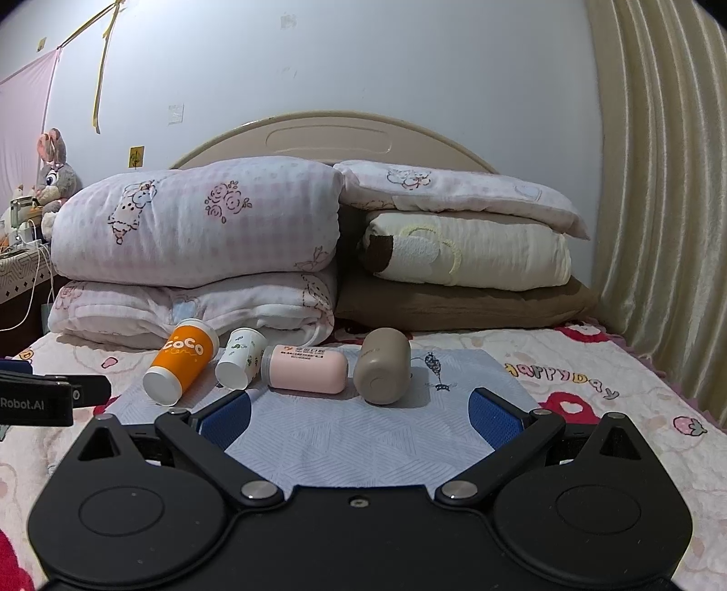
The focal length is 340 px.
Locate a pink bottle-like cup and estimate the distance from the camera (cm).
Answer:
(308, 368), 44.9 cm

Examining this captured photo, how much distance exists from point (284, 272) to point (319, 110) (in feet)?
2.232

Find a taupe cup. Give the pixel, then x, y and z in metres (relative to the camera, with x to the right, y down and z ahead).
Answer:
(381, 366), at (0.028, 0.064, 0.428)

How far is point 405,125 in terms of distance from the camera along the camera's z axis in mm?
978

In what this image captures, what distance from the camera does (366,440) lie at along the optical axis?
15.10 inches

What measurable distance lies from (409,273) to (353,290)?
0.124 metres

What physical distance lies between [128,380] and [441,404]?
525mm

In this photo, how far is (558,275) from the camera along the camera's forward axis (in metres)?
0.694

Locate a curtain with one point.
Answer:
(659, 205)

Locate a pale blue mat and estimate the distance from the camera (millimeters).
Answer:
(363, 432), 397 millimeters

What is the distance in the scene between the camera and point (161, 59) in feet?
2.935

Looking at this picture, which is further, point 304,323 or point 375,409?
point 304,323

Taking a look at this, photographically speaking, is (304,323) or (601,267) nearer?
(304,323)

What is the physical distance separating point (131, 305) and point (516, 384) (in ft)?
2.326

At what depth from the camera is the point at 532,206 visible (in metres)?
0.673

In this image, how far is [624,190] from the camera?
88.4 cm

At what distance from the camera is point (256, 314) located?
0.577 meters

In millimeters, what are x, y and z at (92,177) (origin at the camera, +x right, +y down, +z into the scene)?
(-1183, -609, 1050)

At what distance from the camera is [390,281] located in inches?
28.60

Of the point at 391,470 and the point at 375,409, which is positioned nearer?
the point at 391,470

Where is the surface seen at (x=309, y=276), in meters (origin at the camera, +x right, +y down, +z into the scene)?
(-0.099, -0.076, 0.655)
